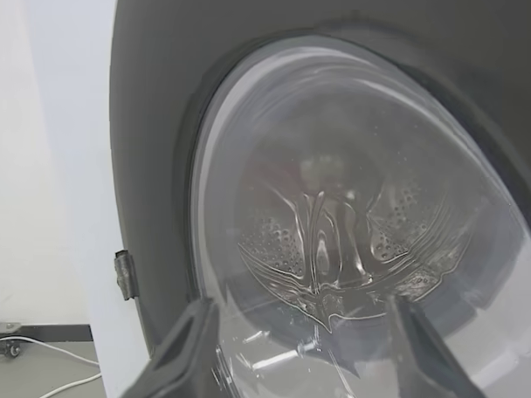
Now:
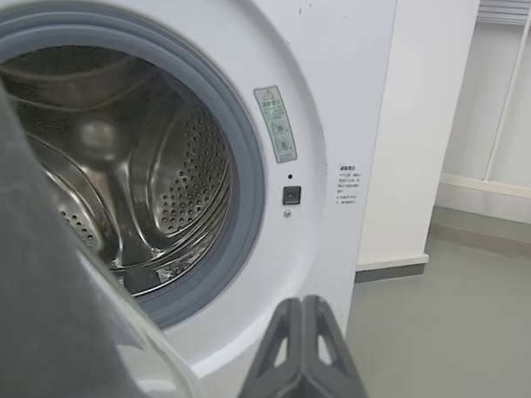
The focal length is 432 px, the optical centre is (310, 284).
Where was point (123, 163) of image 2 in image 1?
[349, 191]
